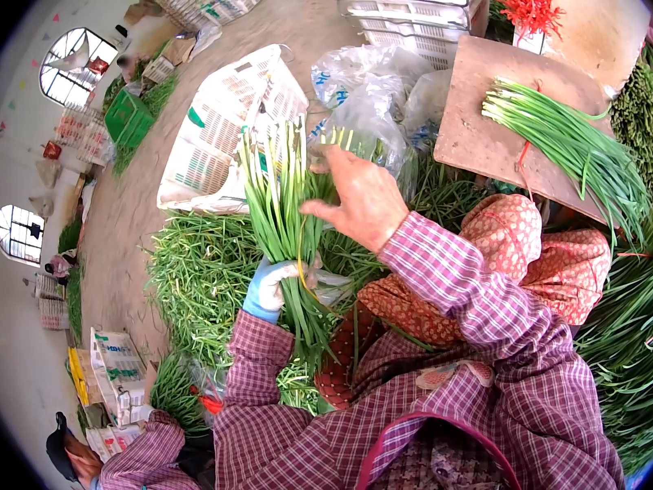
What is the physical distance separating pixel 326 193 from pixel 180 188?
2.814 ft

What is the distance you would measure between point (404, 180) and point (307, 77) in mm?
800

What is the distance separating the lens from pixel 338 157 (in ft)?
0.789

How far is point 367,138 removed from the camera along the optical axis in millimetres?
557

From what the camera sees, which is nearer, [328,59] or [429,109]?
[429,109]

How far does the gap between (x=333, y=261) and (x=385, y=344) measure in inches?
15.73

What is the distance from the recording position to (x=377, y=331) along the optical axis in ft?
1.622

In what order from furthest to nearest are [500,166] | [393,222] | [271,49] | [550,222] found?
[271,49] > [550,222] > [500,166] > [393,222]

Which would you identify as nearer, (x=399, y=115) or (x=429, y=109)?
(x=429, y=109)

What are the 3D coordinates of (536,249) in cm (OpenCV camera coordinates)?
(34.0, 1.0, 30.2)

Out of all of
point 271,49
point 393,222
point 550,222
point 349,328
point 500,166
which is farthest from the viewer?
point 271,49

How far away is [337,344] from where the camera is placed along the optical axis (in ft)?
1.592

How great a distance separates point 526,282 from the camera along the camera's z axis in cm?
39.0

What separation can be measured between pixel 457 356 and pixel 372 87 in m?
0.575

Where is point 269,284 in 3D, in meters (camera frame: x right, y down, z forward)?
(-0.078, 0.053, 0.332)

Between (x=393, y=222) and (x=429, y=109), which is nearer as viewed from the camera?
(x=393, y=222)

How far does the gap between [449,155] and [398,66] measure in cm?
59.5

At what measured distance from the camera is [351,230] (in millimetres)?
253

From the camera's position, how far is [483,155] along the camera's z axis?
1.163 feet

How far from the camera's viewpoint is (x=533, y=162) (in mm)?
311

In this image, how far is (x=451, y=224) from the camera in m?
0.630

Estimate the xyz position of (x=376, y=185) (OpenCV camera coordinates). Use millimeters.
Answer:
(50, -60, 245)

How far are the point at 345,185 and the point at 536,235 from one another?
0.315 metres
